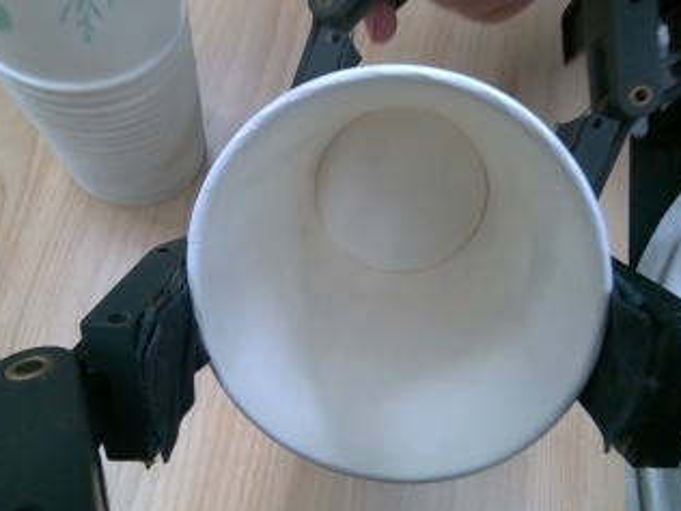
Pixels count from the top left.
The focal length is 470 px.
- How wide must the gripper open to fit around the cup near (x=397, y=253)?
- 72 millimeters
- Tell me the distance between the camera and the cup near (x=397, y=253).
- 144 millimeters
